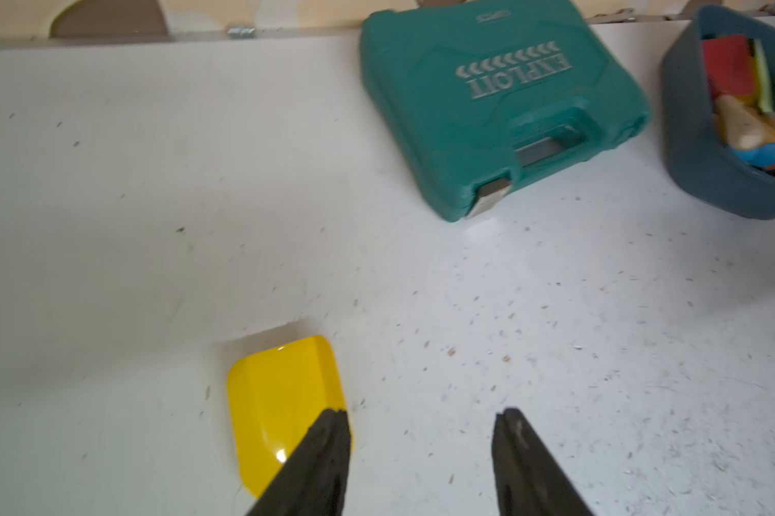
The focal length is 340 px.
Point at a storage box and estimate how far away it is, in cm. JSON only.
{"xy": [687, 149], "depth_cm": 35.7}
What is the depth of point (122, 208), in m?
0.261
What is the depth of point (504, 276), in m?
0.299
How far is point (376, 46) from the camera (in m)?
0.304
